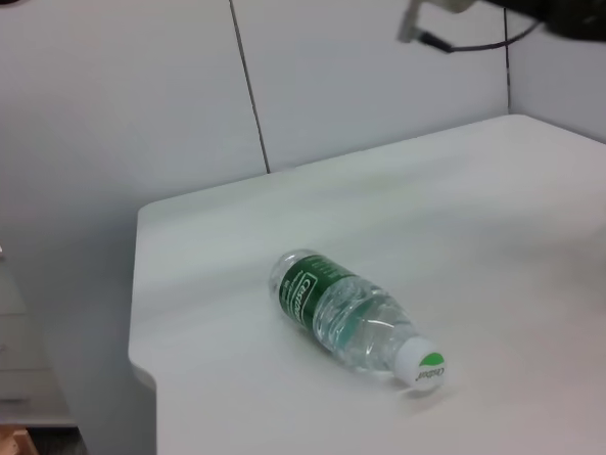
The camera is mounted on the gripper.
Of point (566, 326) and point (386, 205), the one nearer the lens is point (566, 326).
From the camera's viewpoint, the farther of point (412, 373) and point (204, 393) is point (204, 393).
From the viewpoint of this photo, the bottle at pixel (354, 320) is 443 millimetres away.
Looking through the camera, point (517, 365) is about 441 millimetres away.
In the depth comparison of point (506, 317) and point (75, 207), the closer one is point (506, 317).
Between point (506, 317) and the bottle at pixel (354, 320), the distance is 135 millimetres.
